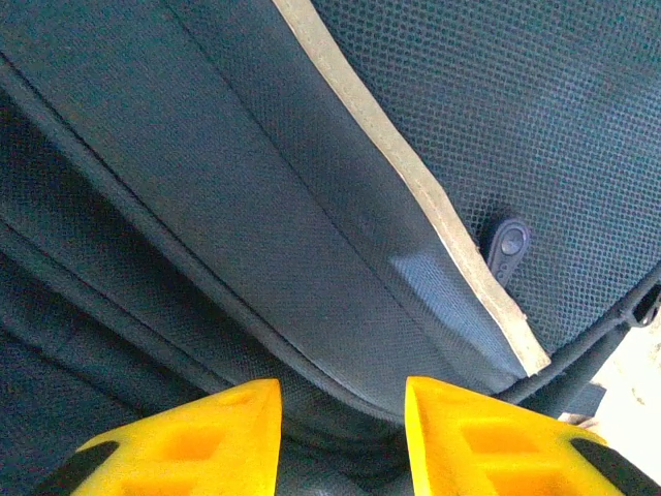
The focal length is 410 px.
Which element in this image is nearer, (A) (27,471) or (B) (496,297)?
(A) (27,471)

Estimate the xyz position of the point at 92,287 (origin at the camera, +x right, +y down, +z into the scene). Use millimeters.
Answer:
(-57, 9, 95)

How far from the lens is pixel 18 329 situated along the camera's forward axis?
0.09m

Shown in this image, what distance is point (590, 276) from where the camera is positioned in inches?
5.41

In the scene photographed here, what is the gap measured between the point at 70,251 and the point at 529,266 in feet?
0.42

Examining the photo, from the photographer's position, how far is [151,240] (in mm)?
92

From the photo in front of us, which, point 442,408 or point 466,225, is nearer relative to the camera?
point 442,408

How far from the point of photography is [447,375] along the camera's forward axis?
5.14 inches

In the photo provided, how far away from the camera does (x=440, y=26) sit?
101 mm

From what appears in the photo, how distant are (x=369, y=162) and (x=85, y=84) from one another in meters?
0.06

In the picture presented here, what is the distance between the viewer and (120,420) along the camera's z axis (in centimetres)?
9.9

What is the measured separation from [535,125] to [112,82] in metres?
0.11

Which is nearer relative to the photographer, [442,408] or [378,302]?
[442,408]

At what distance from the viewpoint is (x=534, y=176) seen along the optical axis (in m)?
0.12

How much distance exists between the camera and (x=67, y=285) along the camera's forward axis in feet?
0.30

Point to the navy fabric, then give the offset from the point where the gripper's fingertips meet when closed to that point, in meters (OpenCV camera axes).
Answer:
(258, 226), offset (-0.020, -0.040, 0.004)

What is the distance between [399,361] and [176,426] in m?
0.07

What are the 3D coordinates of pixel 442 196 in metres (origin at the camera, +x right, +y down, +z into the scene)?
(0.029, -0.014, 0.110)
